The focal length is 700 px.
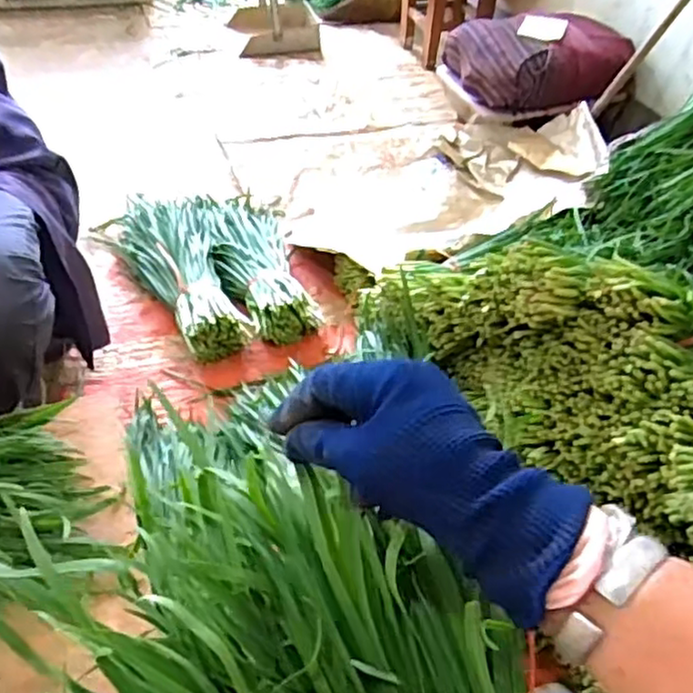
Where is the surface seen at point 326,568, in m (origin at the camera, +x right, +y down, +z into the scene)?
(-0.011, 0.121, 0.379)

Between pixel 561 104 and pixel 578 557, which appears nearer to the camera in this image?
pixel 578 557

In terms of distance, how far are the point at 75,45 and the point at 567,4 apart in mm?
1529

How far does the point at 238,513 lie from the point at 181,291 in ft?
2.925

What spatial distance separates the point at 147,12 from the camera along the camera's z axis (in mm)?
2556

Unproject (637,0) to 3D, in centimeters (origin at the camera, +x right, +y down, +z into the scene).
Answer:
(71.6, -85.3, 172.7)

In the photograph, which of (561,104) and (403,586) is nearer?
(403,586)

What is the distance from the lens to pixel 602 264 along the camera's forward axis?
2.806 feet

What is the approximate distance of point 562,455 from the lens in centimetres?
85.5

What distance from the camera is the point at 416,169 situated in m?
1.704

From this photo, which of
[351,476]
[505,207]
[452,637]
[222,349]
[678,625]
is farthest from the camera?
[505,207]

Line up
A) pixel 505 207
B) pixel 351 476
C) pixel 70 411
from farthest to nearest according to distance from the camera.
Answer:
pixel 505 207 → pixel 70 411 → pixel 351 476

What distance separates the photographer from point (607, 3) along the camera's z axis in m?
1.826

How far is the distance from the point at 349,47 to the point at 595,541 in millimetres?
2311

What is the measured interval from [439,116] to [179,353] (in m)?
1.142

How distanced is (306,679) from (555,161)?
1431 mm

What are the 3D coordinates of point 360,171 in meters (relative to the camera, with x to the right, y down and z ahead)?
(0.035, -0.434, 1.731)

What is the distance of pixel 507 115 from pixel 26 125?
3.705ft

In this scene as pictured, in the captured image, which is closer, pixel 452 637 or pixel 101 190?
pixel 452 637

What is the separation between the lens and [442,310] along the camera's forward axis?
97.7 centimetres

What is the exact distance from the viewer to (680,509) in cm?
67.6

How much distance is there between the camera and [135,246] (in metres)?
1.376

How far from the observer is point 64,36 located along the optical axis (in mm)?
2327
